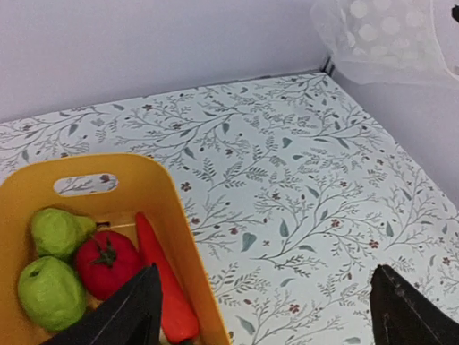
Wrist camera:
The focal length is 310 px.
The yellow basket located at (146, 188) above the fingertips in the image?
yes
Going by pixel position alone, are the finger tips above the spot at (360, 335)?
yes
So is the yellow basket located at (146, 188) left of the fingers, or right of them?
left
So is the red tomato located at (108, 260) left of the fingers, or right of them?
left
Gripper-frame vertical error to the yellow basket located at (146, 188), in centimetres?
down 12.9 centimetres
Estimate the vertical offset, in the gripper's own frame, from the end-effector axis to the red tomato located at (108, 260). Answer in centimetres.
down 15.1 centimetres
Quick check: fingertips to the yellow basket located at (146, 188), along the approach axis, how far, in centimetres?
~22.1 centimetres
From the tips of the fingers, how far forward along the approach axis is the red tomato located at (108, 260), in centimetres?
~12.1 centimetres
